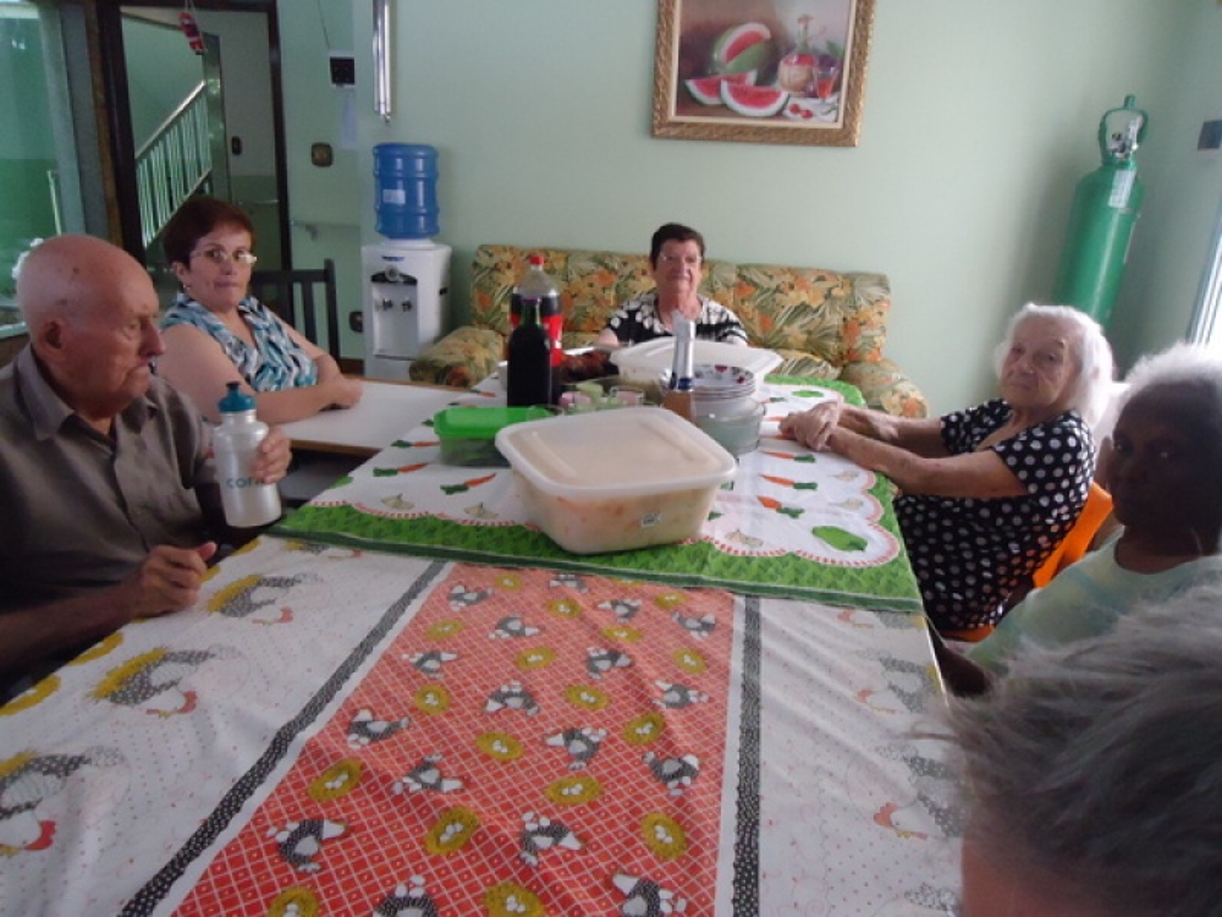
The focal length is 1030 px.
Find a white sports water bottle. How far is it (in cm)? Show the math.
Location: (239, 460)
Opposite edges: (231, 382), (251, 528)
Apparent span = sqrt((251 - 231)^2 + (528 - 382)^2) = 147 px
Actual span ≈ 22.8 cm
Distance from the camera = focal length * actual span / apparent span = 1030 * 22.8 / 147 = 159.8 cm
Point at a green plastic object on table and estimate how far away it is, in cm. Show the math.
Location: (478, 431)
Opposite edges: (442, 442), (550, 411)
Apparent span = sqrt((550 - 442)^2 + (442 - 411)^2) = 112 px
Actual span ≈ 20.5 cm
Distance from the camera = focal length * actual span / apparent span = 1030 * 20.5 / 112 = 188.5 cm
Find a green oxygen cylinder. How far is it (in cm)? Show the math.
Location: (1105, 217)
Opposite edges: (1083, 309), (1129, 95)
Apparent span = sqrt((1129 - 1083)^2 + (309 - 95)^2) = 219 px
Actual span ≈ 78.4 cm
Distance from the camera = focal length * actual span / apparent span = 1030 * 78.4 / 219 = 368.7 cm
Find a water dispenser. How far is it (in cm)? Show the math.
Location: (404, 263)
Opposite edges: (400, 379), (410, 144)
Apparent span = sqrt((410 - 400)^2 + (379 - 144)^2) = 235 px
Actual span ≈ 94.4 cm
Distance from the camera = focal length * actual span / apparent span = 1030 * 94.4 / 235 = 413.8 cm
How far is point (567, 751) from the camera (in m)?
1.26
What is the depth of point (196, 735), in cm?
125.3
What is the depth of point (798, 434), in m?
2.11
